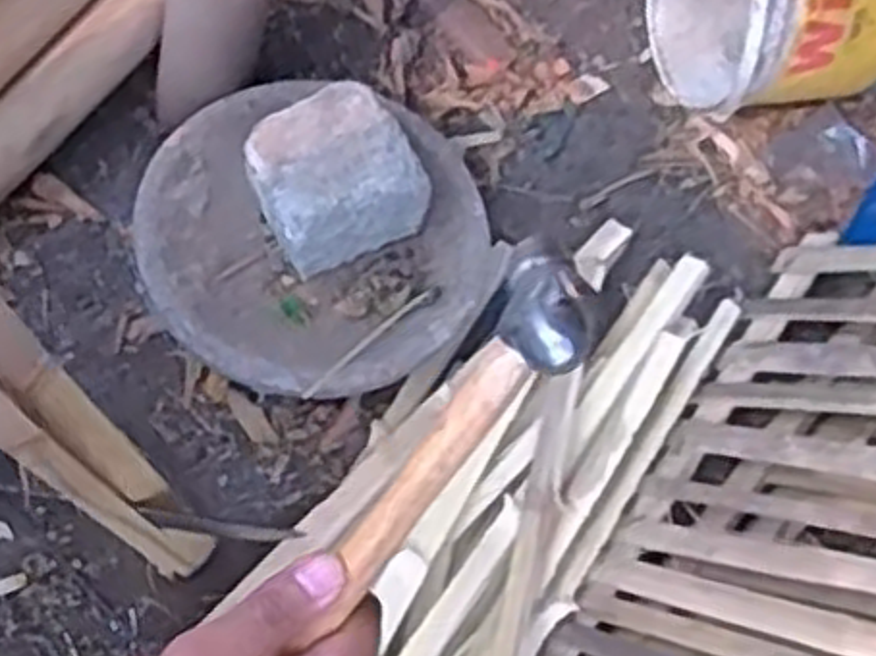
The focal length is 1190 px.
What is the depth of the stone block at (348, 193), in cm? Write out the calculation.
Edges: (301, 99), (377, 252)
Actual span ≈ 12.3 cm
Apparent span = √((377 − 301)² + (252 − 99)²) = 171 px
Distance = focal length × actual span ÷ apparent span = 1190 × 12.3 ÷ 171 = 85.6 cm
